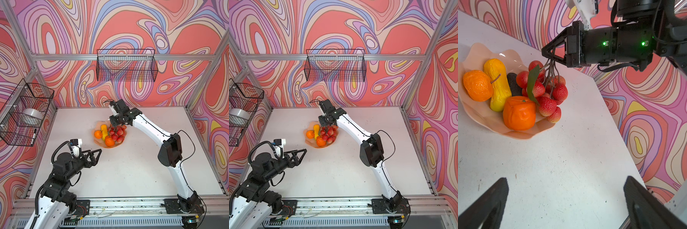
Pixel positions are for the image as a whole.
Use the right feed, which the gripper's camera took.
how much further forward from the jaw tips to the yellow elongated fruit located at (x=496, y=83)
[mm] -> Approx. 231 millimeters.
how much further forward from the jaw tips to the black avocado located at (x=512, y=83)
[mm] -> Approx. 274 millimeters.
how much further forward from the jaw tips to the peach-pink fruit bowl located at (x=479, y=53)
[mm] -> Approx. 271 millimeters.
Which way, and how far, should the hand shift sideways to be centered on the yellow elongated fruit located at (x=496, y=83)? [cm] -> 15.0 centimeters to the left.
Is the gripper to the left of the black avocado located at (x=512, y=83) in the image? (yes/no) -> No.
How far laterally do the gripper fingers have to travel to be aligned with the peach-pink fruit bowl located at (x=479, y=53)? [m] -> 0.197 meters to the left.
